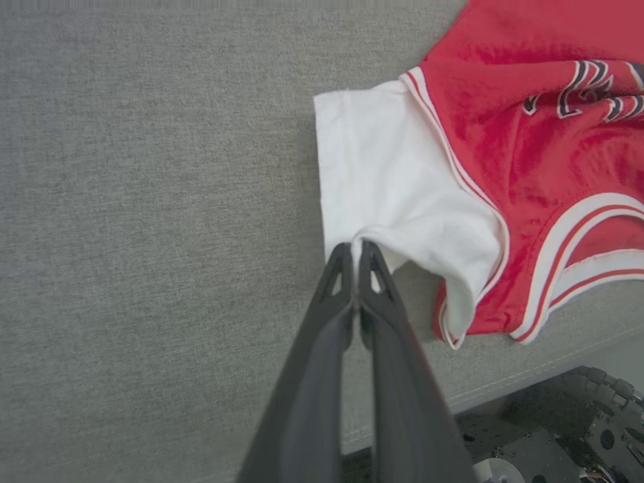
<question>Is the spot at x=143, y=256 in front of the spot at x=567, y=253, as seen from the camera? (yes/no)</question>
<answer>Yes</answer>
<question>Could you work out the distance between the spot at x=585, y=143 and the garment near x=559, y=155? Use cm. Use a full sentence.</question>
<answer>A string stretched from the spot at x=585, y=143 to the garment near x=559, y=155 would measure 3.0 centimetres.</answer>
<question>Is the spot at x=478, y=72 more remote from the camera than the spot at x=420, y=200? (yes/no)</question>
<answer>Yes</answer>
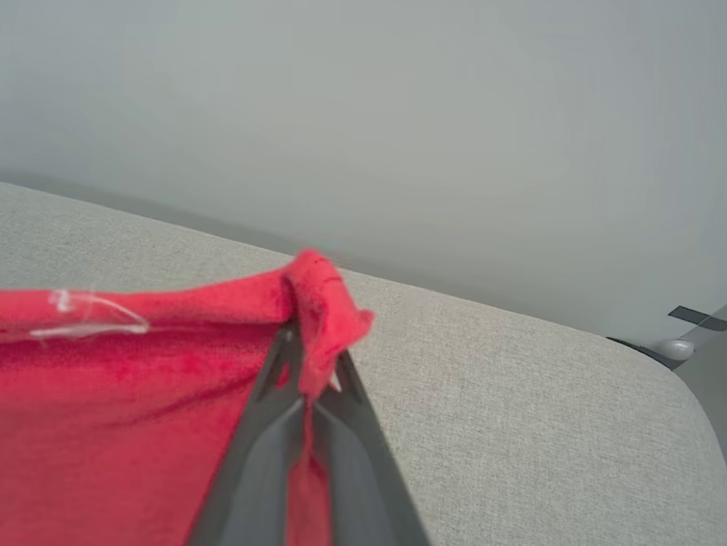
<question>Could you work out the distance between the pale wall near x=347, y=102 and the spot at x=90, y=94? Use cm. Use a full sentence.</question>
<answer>A string stretched from the pale wall near x=347, y=102 to the spot at x=90, y=94 would measure 35.7 centimetres.</answer>
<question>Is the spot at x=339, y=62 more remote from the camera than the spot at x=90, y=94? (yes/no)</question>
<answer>No</answer>
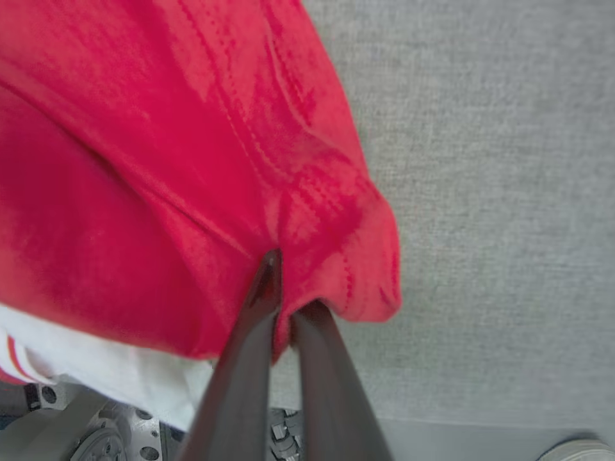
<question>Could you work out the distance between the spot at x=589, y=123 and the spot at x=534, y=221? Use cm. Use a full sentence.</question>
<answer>A string stretched from the spot at x=589, y=123 to the spot at x=534, y=221 would measure 3.3 centimetres.</answer>
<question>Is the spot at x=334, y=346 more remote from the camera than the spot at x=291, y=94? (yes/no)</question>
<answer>No</answer>
